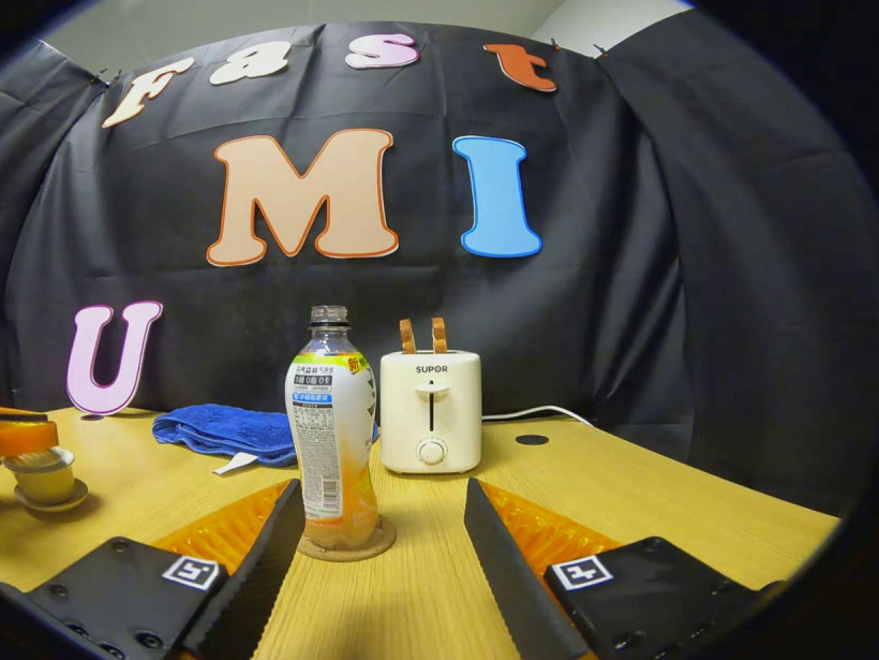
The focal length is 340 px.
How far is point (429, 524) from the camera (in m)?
0.275
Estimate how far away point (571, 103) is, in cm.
57.1
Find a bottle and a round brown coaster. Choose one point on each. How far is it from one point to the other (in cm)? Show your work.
Bottle: at (331, 386), depth ≈ 20.7 cm
Round brown coaster: at (384, 534), depth ≈ 24.7 cm
Offset across the image ≈ 15.8 cm
Depth offset = 24.7 - 20.7 = 4.0 cm
Distance = √(offset across the image² + depth offset²) = √(15.8² + 4.0²) = 16.3 cm
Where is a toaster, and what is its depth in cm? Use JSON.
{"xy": [431, 381], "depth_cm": 38.1}
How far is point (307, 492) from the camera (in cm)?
21.7
